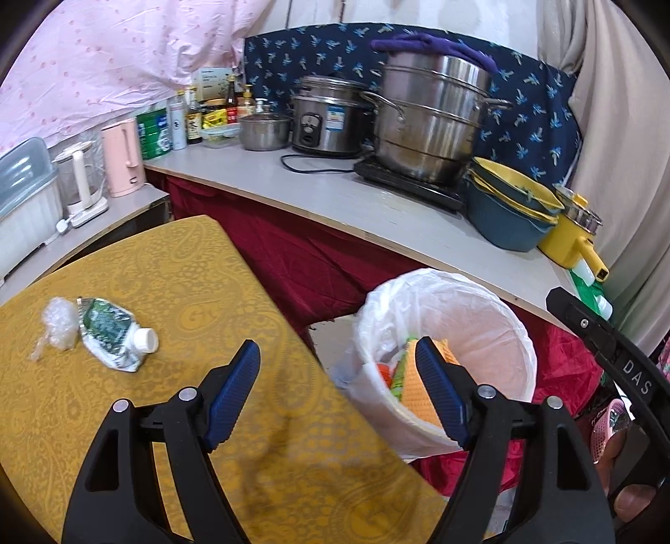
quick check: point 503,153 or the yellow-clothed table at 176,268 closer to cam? The yellow-clothed table at 176,268
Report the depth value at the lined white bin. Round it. 31 cm
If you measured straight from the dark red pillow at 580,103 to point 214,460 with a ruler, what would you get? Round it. This photo doesn't show any dark red pillow.
